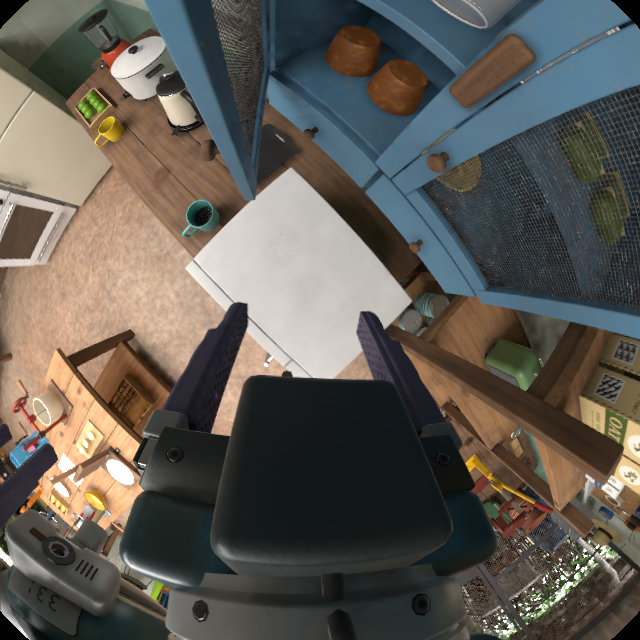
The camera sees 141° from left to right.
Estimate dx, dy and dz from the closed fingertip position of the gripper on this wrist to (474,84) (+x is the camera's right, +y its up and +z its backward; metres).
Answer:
(0.115, 0.158, 0.067)

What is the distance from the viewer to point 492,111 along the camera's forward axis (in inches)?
4.72

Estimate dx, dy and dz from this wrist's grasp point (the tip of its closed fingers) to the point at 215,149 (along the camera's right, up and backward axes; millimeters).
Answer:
(-77, 142, -6)

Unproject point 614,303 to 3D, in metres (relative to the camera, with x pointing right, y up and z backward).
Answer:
(0.282, 0.016, -0.133)

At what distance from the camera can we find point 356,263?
614mm

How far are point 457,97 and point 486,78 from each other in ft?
0.110

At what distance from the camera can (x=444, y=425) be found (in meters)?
0.079

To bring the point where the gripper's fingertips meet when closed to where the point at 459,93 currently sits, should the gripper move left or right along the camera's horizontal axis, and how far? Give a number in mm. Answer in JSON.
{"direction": "right", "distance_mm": 111}

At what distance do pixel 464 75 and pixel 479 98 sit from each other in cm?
2.0

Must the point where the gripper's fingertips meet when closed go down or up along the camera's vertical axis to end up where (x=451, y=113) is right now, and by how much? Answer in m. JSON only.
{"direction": "up", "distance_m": 0.175}

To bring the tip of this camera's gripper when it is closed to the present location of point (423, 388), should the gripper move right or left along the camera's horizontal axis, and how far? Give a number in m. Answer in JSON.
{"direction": "right", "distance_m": 0.053}

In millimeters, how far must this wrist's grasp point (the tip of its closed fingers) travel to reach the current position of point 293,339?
462

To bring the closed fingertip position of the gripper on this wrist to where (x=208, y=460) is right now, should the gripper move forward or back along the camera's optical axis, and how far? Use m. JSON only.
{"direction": "back", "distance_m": 0.118}

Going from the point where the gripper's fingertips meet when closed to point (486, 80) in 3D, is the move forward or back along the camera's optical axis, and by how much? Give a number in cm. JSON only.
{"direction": "back", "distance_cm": 7.6}

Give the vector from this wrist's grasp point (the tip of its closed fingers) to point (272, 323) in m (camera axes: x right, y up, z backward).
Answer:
(-0.102, -0.009, -0.443)

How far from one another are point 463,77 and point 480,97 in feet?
0.061

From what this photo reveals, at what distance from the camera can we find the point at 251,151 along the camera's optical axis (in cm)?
25.9

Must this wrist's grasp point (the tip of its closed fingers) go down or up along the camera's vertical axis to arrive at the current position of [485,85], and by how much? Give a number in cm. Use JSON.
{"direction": "up", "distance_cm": 15.3}

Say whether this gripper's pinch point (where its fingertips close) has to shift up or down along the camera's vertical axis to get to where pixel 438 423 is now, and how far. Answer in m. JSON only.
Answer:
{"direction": "down", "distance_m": 0.037}

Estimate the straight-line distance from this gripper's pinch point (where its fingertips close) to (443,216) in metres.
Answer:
0.264
